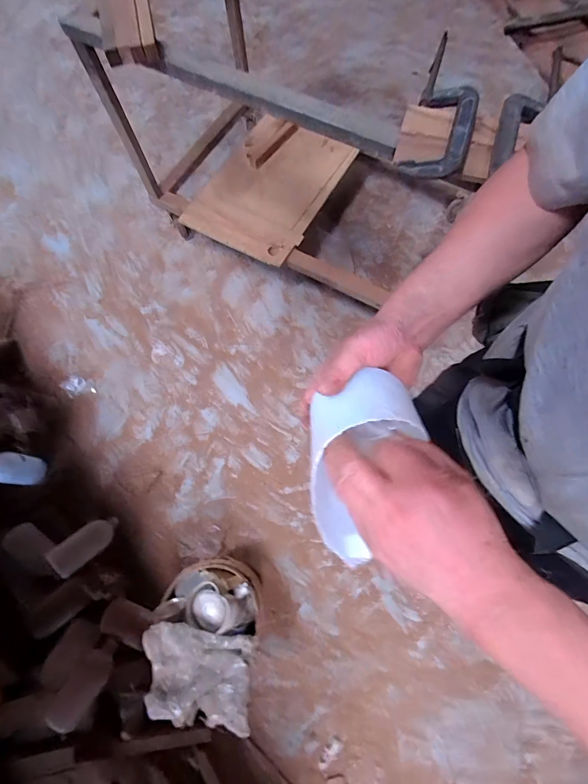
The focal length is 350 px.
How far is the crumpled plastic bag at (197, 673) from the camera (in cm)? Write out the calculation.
Edges: (183, 623), (183, 728)
Physical size ~ 22.9 cm
Apparent size = 728 - 623 = 105 px
Distance from the camera = focal length * physical size / apparent size = 350 * 22.9 / 105 = 76.3 cm
